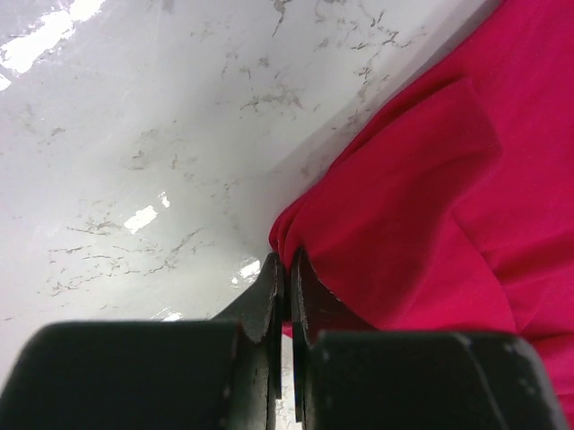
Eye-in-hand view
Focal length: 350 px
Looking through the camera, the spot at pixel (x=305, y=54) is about 0.11 metres away.
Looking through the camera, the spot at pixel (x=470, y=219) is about 0.16 metres away.
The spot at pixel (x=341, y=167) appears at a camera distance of 0.13 metres.
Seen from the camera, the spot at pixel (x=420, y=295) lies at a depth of 0.17 metres.
